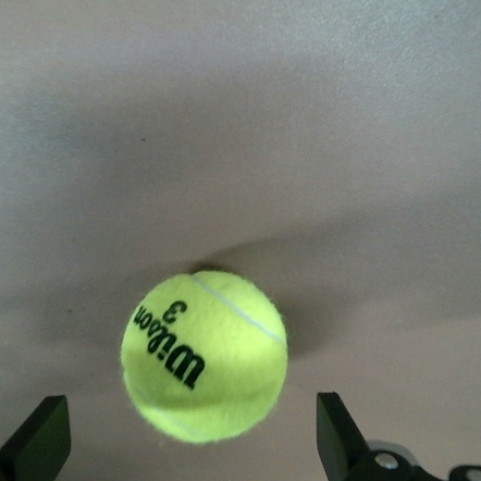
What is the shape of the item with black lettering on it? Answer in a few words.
Round, like a sphere

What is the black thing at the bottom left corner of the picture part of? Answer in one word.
Gripper

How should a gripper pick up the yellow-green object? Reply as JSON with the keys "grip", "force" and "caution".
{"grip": "close the jaws on opposite sides, across the middle", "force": "gentle but firm", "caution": "it can roll away if nudged"}

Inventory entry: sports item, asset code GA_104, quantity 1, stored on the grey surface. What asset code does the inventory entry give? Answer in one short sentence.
The asset code is GA_104.

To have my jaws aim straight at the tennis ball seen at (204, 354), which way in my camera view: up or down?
up

